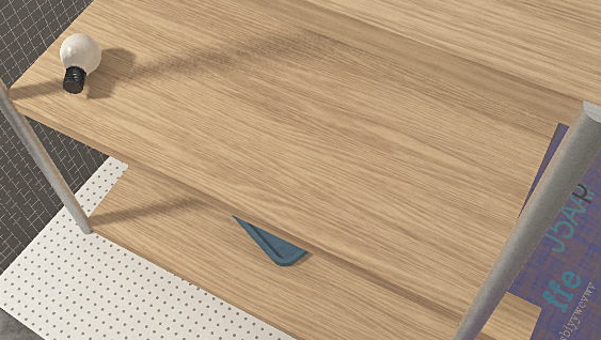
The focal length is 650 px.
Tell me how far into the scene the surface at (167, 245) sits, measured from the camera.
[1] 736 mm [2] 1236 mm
1
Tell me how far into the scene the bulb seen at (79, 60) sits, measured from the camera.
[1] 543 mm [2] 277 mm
1
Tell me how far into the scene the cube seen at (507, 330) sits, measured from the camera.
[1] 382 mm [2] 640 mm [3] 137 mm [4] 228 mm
2
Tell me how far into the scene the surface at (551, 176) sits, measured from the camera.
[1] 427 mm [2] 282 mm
2
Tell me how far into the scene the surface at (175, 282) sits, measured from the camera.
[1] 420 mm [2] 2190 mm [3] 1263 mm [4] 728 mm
4
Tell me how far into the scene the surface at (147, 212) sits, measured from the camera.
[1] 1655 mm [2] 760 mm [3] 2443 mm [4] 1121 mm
2
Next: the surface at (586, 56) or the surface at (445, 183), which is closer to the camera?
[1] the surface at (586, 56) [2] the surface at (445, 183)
1
